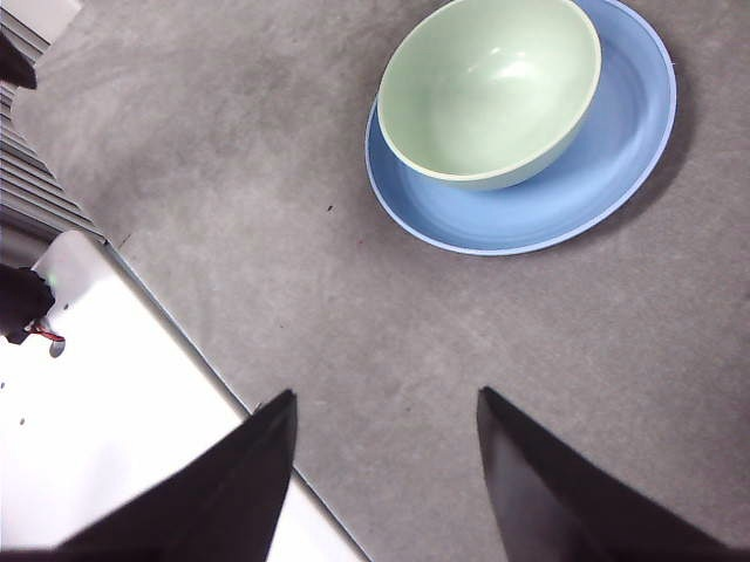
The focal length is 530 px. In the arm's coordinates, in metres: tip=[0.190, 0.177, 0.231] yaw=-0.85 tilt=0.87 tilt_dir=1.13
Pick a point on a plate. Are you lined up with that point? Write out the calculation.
Plate: at (585, 177)
Where the gripper would land, going straight down: (537, 467)
Gap right in the image ~ 0.048 m
Gap up in the image ~ 0.173 m
Image right, in the arm's axes = (cos(yaw), sin(yaw)) = (cos(-0.85), sin(-0.85)) = (0.660, -0.751)
Image up, in the arm's axes = (-sin(yaw), cos(yaw)) = (0.751, 0.660)
Move = gap right * image right + gap up * image up = 0.048 * (0.660, -0.751) + 0.173 * (0.751, 0.660) = (0.162, 0.078) m
New position = tip + move = (0.190, 0.177) + (0.162, 0.078) = (0.352, 0.255) m
Distance to move = sqrt(0.162**2 + 0.078**2) = 0.180 m
Lined up (within 0.02 m)? 0.180 >= 0.02, so no
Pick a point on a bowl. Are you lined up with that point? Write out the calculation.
Bowl: at (490, 89)
Where the gripper would land, going straight down: (537, 467)
Gap right in the image ~ -0.003 m
Gap up in the image ~ 0.254 m
Image right, in the arm's axes = (cos(yaw), sin(yaw)) = (cos(-0.85), sin(-0.85)) = (0.660, -0.751)
Image up, in the arm's axes = (-sin(yaw), cos(yaw)) = (0.751, 0.660)
Move = gap right * image right + gap up * image up = -0.003 * (0.660, -0.751) + 0.254 * (0.751, 0.660) = (0.189, 0.170) m
New position = tip + move = (0.190, 0.177) + (0.189, 0.170) = (0.379, 0.347) m
Distance to move = sqrt(0.189**2 + 0.170**2) = 0.254 m
Lined up (within 0.02 m)? 0.254 >= 0.02, so no
